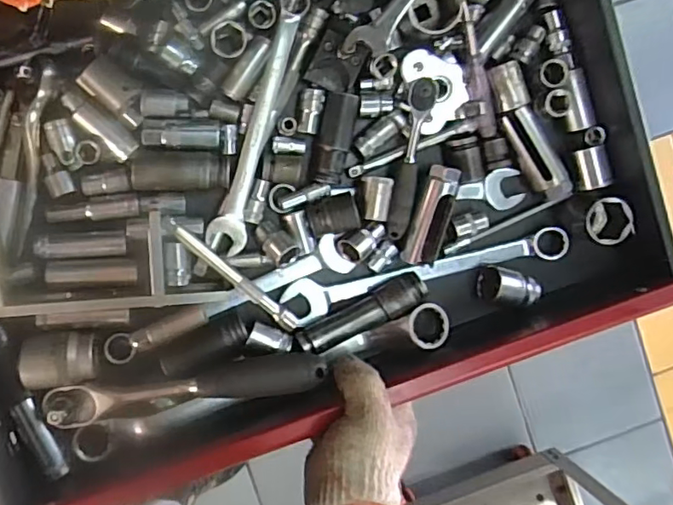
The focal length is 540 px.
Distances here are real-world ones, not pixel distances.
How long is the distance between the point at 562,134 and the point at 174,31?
0.359 m

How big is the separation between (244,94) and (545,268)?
1.049 feet

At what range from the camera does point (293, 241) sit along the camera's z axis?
0.475m

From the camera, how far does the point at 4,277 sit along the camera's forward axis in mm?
415

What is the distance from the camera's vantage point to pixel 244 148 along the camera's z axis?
1.492 ft

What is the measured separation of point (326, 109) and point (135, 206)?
0.187 meters

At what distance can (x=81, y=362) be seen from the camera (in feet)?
1.389

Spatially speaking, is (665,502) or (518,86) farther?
(665,502)

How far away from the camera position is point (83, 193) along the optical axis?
1.400 ft

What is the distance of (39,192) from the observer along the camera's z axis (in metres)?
0.423

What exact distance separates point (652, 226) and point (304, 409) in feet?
1.141

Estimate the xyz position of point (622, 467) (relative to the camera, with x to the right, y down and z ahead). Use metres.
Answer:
(0.661, 0.502, 1.440)

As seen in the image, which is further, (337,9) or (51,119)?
(337,9)

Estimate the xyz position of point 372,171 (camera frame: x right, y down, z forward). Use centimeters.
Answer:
(3.0, -7.5, 49.7)

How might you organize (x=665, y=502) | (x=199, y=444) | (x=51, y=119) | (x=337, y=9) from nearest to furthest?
(x=51, y=119) < (x=337, y=9) < (x=199, y=444) < (x=665, y=502)

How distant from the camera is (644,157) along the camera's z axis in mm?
489

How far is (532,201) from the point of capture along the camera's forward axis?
1.727 ft

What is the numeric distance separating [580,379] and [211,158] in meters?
1.259

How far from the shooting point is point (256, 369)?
1.536ft

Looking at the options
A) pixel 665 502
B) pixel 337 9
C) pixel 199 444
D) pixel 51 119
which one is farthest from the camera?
pixel 665 502

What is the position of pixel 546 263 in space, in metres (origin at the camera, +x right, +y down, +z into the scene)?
(0.189, 0.008, 0.536)

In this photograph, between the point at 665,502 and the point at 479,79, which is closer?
the point at 479,79

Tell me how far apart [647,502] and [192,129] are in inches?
57.83
